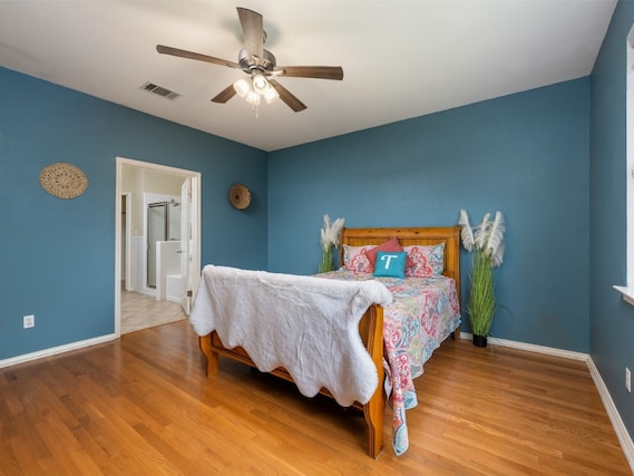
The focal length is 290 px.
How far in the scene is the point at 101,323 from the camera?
10.4 ft

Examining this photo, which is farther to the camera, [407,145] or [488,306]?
[407,145]

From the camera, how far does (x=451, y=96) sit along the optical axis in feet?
9.52

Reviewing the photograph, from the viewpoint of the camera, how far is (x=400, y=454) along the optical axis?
1.41 metres

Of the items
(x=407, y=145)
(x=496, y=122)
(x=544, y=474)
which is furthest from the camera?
(x=407, y=145)

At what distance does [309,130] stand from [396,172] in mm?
1364

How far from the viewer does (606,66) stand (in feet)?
6.30

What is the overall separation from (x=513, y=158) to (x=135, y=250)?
668 centimetres

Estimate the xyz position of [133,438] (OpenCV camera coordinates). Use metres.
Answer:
(-1.01, 1.11, 1.64)

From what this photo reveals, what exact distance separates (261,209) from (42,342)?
9.98 ft

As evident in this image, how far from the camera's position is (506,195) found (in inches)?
112

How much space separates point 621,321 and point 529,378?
0.88m

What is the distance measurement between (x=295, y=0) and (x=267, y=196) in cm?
344

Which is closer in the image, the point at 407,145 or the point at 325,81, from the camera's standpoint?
the point at 325,81

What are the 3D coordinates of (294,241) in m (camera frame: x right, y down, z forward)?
(-0.35, 0.06, 4.70)

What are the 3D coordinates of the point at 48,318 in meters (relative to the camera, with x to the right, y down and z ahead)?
(-2.53, 0.76, 2.86)

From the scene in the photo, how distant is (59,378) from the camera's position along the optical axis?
2370mm

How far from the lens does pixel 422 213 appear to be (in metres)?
3.39

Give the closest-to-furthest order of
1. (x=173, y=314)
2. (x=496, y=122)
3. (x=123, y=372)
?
(x=123, y=372) < (x=496, y=122) < (x=173, y=314)

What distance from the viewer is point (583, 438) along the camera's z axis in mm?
1491

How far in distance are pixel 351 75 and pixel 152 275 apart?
525 centimetres

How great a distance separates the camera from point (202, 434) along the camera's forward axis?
5.46 ft
